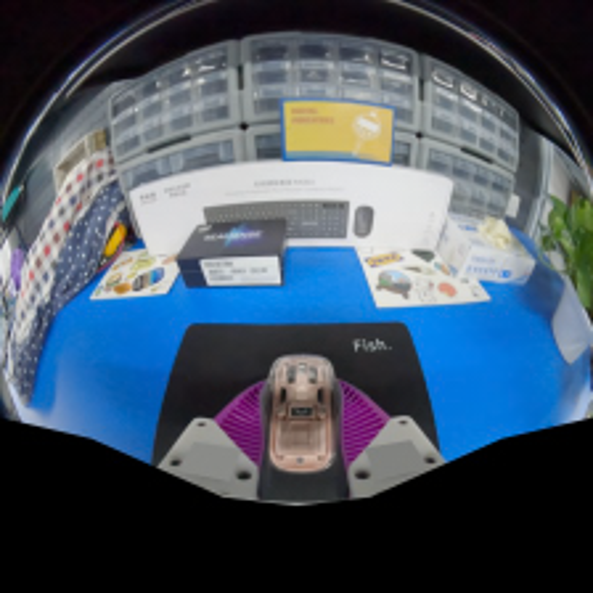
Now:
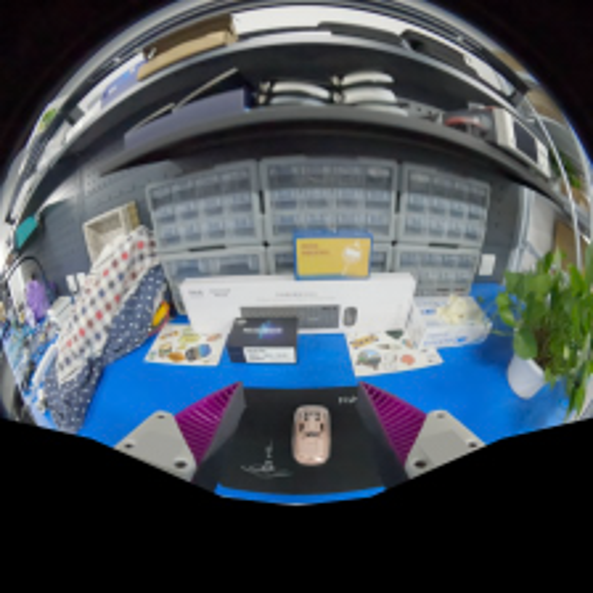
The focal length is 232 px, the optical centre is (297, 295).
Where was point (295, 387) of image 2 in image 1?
[279, 323]
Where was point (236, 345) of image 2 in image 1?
[191, 257]
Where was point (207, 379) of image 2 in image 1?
[154, 314]
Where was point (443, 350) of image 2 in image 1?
[486, 284]
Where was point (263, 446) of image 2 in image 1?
hidden
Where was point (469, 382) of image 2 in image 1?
[521, 331]
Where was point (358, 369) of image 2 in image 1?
[380, 296]
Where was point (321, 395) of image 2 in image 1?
[323, 337]
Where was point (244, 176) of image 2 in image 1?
[221, 55]
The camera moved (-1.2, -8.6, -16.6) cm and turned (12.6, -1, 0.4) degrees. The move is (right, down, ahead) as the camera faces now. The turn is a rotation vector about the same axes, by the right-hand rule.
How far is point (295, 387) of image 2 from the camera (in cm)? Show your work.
Match in image 1: (279, 323)
Lens distortion: small
Corrected for the turn = (279, 323) rotated by (-12.6, 1, -0.4) degrees = (283, 377)
Parallax in x = 283 - 295 = -12 px
Pixels from centre = 283 - 297 = -14 px
Depth = (focal length * move right - pixels from centre * move ahead) / parallax = (232 * (-1.2) - (-14) * (-16.6)) / (-12) = (-278.4 - 232.4) / (-12) = -510.8 / (-12) = 42.6 cm
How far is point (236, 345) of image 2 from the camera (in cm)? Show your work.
Match in image 1: (191, 257)
Lens distortion: too large to triangulate
Depth ≈ 44.9 cm
